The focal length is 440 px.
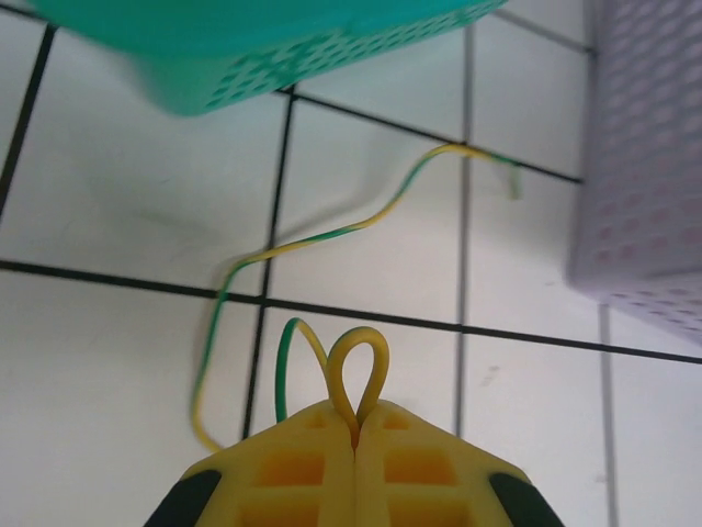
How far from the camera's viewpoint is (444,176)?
0.230 meters

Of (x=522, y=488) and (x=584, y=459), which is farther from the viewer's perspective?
(x=584, y=459)

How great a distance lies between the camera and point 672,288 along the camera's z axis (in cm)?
19.5

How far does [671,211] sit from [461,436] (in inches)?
5.61

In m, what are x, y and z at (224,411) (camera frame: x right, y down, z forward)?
(-0.049, 0.057, 0.170)

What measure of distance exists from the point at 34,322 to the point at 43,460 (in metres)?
0.047

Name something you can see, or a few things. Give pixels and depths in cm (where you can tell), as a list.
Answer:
- yellow-and-green cable [328, 233]
- white tiled table [98, 372]: 15.7 cm

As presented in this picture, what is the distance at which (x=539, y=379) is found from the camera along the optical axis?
0.749 feet

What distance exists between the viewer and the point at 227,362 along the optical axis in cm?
17.4

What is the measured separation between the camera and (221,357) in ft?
0.569

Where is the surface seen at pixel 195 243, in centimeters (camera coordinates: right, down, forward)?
(-6.3, -0.9, 17.8)

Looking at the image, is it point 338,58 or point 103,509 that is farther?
point 338,58

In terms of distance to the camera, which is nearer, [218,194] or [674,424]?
[218,194]

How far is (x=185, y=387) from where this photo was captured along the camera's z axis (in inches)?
6.56

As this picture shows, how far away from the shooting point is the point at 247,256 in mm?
185

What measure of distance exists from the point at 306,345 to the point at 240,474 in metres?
0.123

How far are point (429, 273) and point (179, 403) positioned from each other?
126 mm

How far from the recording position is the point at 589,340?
0.807 feet
